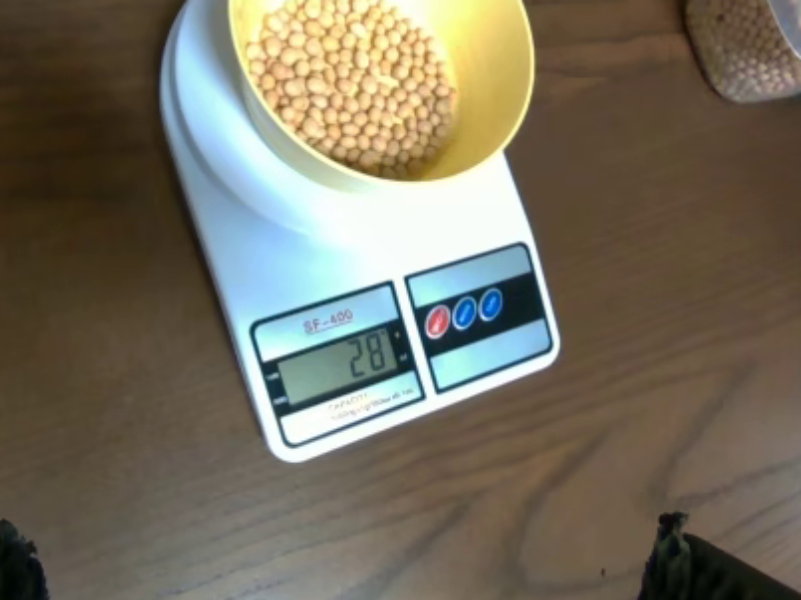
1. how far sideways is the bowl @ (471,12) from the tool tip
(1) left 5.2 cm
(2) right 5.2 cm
2
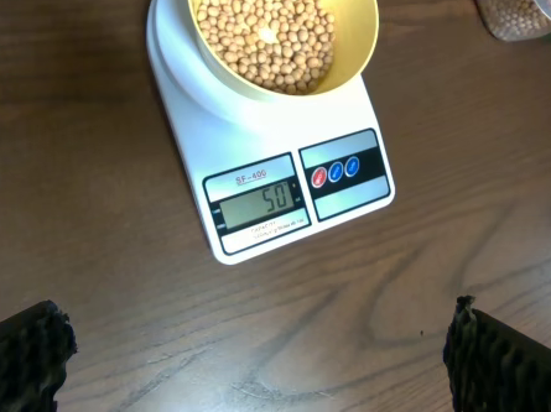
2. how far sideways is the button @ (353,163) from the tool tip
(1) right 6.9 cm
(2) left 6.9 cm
1
